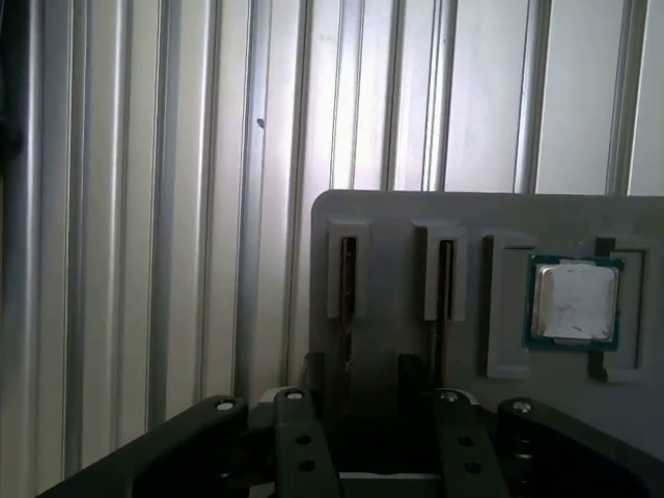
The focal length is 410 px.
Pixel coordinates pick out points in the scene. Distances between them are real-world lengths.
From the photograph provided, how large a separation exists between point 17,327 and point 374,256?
168 millimetres

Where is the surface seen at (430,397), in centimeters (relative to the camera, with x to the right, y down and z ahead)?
(2.7, 4.0, 11.4)

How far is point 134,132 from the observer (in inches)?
7.11

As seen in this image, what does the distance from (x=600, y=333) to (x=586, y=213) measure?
48 millimetres

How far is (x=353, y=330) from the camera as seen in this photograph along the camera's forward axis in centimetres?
17.0

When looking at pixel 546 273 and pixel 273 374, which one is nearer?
pixel 546 273

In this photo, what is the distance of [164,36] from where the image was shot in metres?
0.178

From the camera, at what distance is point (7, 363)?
0.621 ft

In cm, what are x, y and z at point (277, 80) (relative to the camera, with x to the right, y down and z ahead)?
(-2.4, -7.5, 17.7)

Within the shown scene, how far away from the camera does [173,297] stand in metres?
0.184

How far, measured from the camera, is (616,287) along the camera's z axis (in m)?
0.159

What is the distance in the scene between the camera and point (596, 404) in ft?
0.559

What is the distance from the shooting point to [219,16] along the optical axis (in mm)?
177

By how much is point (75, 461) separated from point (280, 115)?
0.187m

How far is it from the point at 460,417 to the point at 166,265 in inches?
5.50

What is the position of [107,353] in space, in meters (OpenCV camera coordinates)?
(-0.104, 0.046, 0.187)

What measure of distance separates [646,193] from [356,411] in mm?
155

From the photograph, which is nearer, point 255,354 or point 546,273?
point 546,273

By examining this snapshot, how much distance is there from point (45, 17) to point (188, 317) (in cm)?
14.7

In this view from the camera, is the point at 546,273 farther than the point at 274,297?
No

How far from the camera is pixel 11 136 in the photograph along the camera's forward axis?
0.181m
